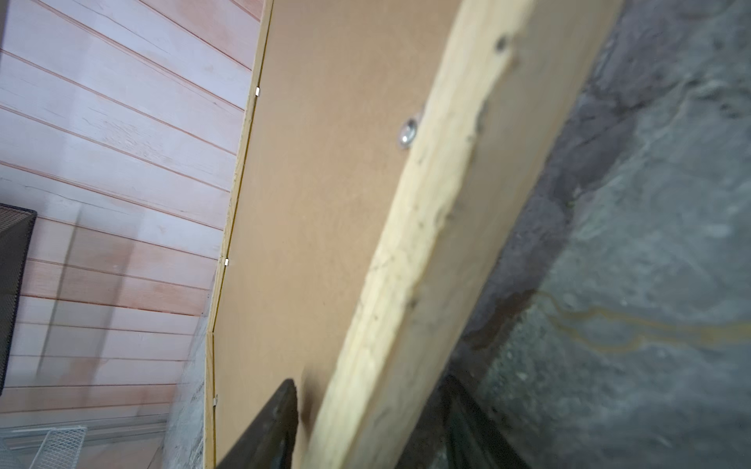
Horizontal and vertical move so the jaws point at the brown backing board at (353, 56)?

Jog 0.4 centimeters to the left and 10.1 centimeters up.

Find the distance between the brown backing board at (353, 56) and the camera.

It's about 9.1 centimeters away.

